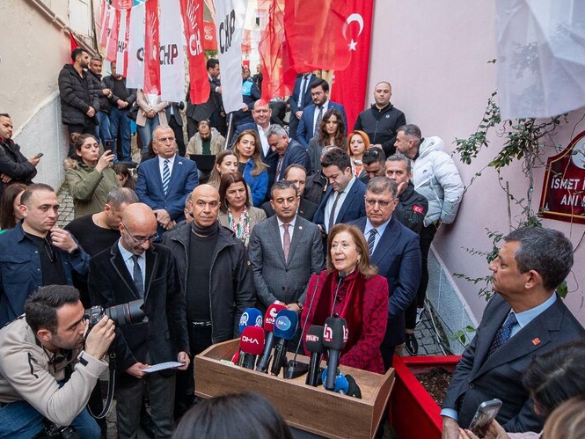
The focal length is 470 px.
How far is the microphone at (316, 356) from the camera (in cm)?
230.5
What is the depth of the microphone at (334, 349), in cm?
225.0
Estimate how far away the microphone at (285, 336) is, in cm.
239.4
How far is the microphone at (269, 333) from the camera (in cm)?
245.5
